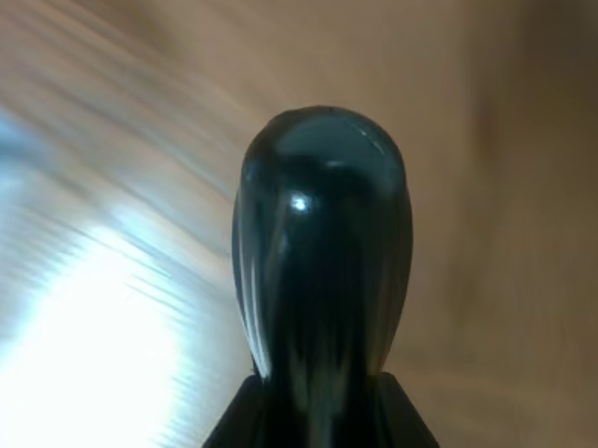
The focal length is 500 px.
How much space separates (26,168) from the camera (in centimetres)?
23.3

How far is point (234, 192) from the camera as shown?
0.234 metres

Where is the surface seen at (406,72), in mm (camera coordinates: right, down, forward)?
(49, -69, 223)

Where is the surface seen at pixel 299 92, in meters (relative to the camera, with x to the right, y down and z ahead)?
(0.001, -0.060, 0.226)

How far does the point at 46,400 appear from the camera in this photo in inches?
10.12

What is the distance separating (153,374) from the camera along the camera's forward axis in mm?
254

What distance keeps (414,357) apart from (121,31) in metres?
0.208

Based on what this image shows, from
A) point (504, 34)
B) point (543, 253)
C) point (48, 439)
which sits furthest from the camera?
point (48, 439)

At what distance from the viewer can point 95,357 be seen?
25.2cm

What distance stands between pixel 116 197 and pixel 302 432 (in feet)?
0.599

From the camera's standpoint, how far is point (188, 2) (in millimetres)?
219

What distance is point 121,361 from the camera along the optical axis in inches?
9.94

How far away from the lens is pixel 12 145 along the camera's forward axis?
0.231 metres

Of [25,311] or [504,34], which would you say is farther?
[25,311]

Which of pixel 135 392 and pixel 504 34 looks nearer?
pixel 504 34

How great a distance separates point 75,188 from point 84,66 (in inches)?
2.19

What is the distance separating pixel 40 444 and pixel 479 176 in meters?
0.265

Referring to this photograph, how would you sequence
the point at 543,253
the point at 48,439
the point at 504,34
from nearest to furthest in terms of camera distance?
the point at 504,34
the point at 543,253
the point at 48,439

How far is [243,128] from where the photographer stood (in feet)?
0.752

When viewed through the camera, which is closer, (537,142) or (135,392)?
(537,142)

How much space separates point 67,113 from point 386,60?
14.7 centimetres

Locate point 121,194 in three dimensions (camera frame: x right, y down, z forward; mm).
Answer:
(-83, -14, 236)

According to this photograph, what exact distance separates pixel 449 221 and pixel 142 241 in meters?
0.148
